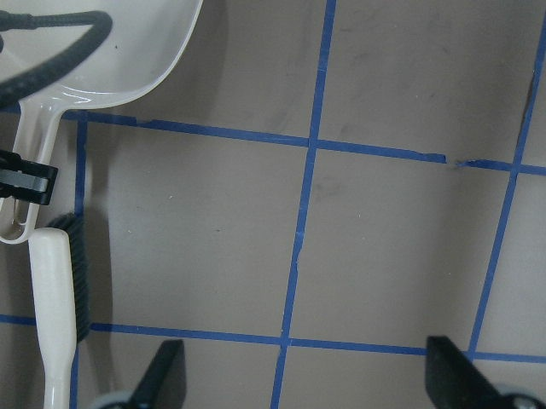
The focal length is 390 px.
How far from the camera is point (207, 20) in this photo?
399 mm

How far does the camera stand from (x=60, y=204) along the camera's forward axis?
0.426 metres

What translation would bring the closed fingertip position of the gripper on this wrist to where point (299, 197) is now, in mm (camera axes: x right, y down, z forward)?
(13, -65, 281)

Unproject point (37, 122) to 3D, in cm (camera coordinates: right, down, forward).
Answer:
(-21.8, -7.2, 35.5)

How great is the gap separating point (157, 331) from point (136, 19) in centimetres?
34.3

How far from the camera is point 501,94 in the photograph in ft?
1.420

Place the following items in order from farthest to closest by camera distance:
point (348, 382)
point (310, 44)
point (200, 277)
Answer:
1. point (348, 382)
2. point (200, 277)
3. point (310, 44)

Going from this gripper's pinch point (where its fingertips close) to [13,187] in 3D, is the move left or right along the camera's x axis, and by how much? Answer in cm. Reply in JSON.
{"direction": "left", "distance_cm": 21.8}

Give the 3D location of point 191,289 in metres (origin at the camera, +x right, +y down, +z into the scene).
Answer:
(-0.100, 0.101, 0.454)

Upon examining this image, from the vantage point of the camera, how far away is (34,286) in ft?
1.262

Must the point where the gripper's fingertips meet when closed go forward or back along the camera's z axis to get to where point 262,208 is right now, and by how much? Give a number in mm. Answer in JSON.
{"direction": "forward", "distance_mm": 281}

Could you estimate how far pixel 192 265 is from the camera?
449mm

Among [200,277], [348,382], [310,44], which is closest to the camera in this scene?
[310,44]

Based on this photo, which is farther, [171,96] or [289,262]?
[289,262]

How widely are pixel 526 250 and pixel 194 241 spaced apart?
394 mm

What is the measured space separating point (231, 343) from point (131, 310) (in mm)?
123

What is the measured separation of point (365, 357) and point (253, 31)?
0.398 meters

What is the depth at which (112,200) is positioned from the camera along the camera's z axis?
1.406 feet

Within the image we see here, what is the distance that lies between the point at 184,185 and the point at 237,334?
18.8 cm

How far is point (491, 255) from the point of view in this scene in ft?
1.541

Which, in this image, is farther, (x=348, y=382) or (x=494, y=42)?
(x=348, y=382)

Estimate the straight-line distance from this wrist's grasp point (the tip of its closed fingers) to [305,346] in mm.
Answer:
339

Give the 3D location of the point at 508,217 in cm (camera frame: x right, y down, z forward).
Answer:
(27.0, 1.9, 46.2)

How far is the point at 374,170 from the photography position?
441 millimetres

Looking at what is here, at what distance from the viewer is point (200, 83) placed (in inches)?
16.16

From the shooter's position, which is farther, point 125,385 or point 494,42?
point 125,385

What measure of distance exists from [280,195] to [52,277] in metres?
0.243
